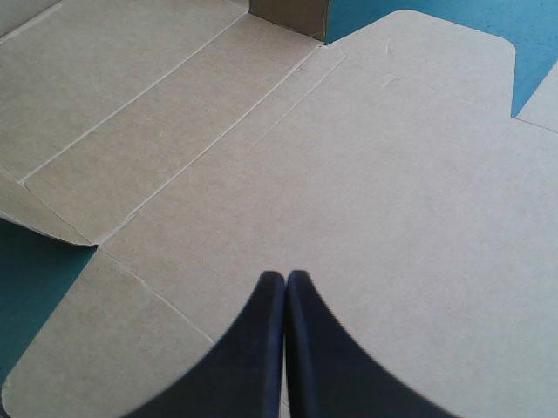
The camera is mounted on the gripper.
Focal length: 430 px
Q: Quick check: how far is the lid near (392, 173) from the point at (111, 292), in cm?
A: Somewhere around 21.7 centimetres.
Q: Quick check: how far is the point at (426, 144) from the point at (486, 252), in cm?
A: Somewhere around 9.9 centimetres.
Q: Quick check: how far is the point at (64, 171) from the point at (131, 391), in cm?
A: Somewhere around 18.7 centimetres.
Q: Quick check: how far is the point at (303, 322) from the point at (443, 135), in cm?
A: Somewhere around 30.0 centimetres.
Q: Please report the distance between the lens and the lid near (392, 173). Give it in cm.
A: 33.0 centimetres or so.
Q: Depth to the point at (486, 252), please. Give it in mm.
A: Approximately 287 millimetres.
